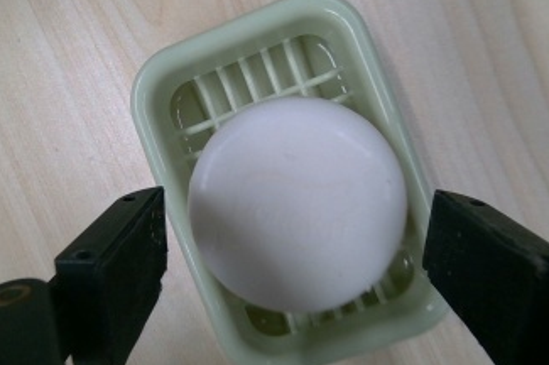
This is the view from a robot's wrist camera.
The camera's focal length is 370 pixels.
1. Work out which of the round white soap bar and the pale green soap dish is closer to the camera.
round white soap bar
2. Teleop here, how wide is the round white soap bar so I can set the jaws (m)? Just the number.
0.062
